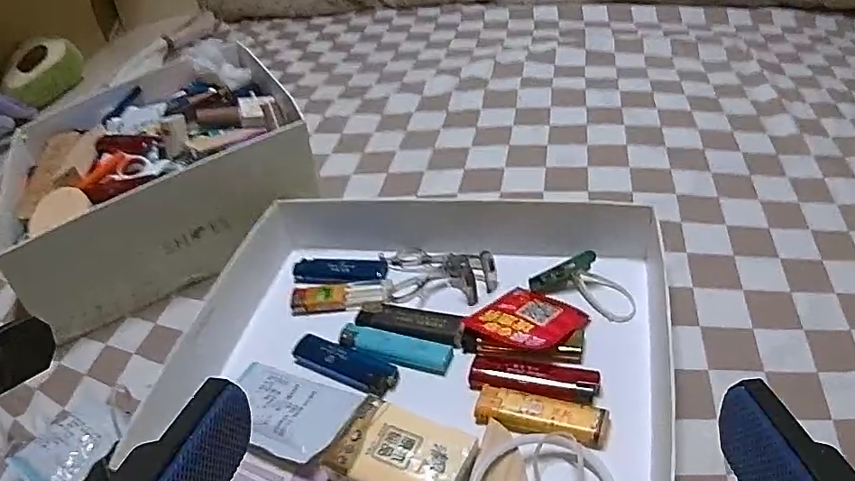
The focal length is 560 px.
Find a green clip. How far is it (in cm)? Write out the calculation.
Position in the image: (560, 277)
Opposite edges: (533, 291), (596, 259)
Apparent size = √((596 − 533)² + (291 − 259)²) = 71 px
Real size ≈ 5.0 cm
Depth = focal length × real size / apparent size = 560 × 5.0 / 71 = 39.4 cm
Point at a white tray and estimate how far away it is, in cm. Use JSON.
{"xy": [244, 321], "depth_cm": 40.4}
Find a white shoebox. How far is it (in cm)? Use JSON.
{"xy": [174, 232], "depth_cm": 41.8}
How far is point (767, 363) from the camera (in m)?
0.328
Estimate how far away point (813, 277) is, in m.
0.380
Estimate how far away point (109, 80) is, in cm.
74.8
